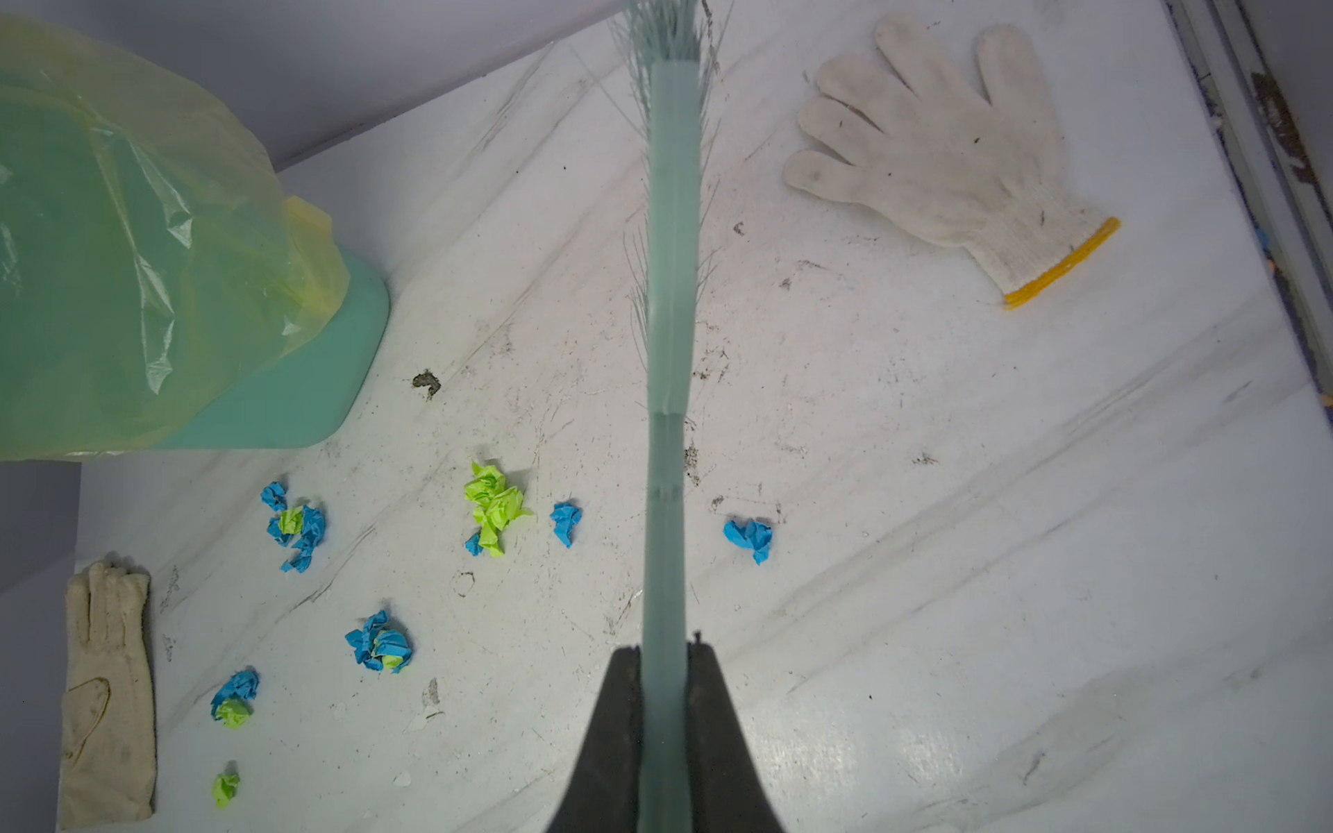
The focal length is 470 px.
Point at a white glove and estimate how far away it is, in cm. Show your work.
Pixel: (955, 160)
Endpoints: (825, 63), (1118, 226)
Apparent size = √((1118 − 825)² + (226 − 63)²) = 335 px
True size ≈ 21.6 cm
Depth = focal length × true size / apparent size = 470 × 21.6 / 335 = 30.3 cm
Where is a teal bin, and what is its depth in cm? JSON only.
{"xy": [284, 409], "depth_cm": 38.8}
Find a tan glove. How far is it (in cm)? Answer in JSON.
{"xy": [108, 744], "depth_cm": 48.7}
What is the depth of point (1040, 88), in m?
0.305
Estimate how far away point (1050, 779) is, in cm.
26.3
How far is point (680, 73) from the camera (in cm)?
9.0
